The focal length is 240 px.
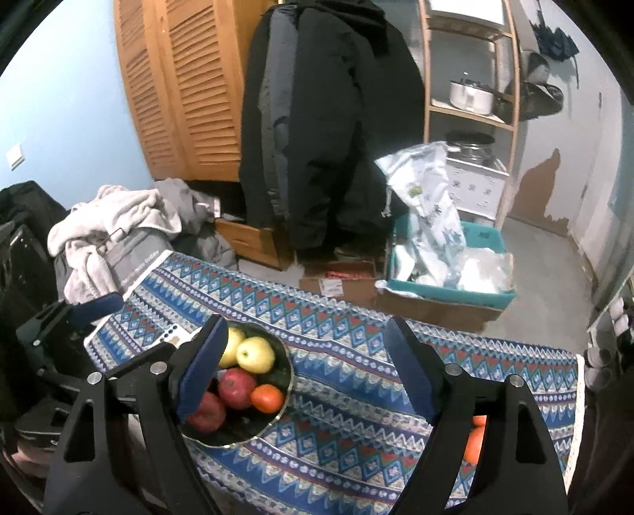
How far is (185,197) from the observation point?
2.824ft

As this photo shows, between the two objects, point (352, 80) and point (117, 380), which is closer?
point (117, 380)

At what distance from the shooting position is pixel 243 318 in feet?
1.623

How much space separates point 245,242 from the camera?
1.049m

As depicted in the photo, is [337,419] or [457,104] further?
[457,104]

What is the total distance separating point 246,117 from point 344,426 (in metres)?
0.748

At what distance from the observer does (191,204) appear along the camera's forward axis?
873 millimetres

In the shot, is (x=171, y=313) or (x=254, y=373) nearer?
(x=254, y=373)

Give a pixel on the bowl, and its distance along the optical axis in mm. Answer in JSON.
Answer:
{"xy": [237, 434], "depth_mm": 301}

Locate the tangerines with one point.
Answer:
(473, 440)

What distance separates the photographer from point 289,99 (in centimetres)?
49.8

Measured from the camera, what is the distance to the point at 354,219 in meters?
0.690

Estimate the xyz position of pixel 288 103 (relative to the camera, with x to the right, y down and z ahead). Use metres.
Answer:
(-0.044, -0.367, 0.504)

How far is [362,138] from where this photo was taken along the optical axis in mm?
531

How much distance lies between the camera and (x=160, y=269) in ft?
1.922

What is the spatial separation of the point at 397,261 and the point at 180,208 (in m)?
0.767

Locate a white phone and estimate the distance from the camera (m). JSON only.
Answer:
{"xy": [174, 337], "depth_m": 0.459}

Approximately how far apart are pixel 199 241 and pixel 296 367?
30.58 inches

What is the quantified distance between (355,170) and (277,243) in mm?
475

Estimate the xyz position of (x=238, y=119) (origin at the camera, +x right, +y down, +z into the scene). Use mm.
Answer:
(-212, -426, 657)
